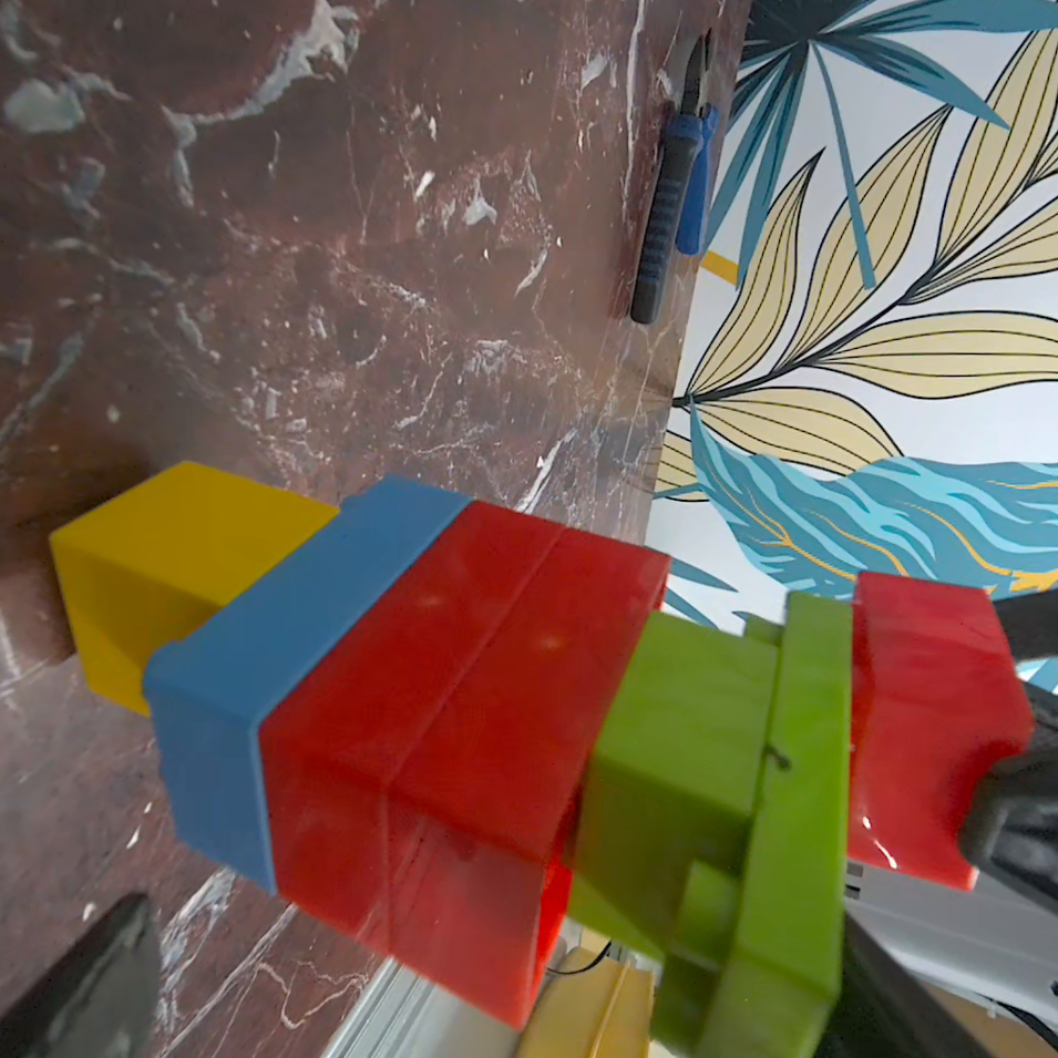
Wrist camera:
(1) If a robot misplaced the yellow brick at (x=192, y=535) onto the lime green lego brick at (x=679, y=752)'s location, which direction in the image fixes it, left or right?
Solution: left
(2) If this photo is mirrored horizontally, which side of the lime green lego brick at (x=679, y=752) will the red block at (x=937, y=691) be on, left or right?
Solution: left
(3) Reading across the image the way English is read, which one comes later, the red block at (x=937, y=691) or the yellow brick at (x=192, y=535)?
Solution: the red block
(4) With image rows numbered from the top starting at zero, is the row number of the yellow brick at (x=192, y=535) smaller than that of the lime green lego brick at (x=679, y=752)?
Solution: yes
